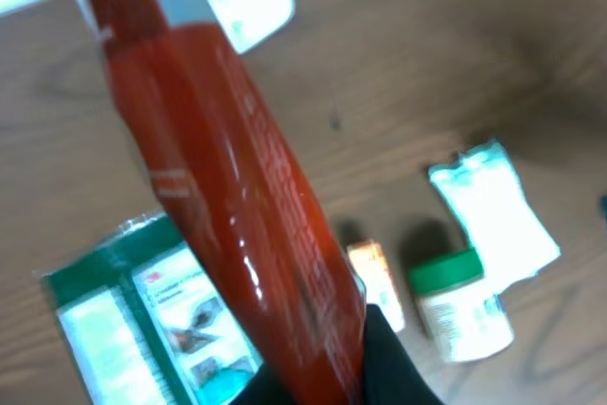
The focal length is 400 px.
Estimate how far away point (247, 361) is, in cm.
35.2
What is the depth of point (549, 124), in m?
0.448
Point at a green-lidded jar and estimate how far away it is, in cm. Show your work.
Position in the image: (462, 311)
Edges: (437, 258), (483, 358)
Apparent span = sqrt((483 - 437)^2 + (358 - 258)^2) = 110 px
Physical span: about 8.6 cm
Distance = focal length * physical span / apparent span = 400 * 8.6 / 110 = 31.3 cm
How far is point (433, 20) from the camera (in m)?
0.465
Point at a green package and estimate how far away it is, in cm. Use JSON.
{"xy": [163, 351], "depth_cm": 34.5}
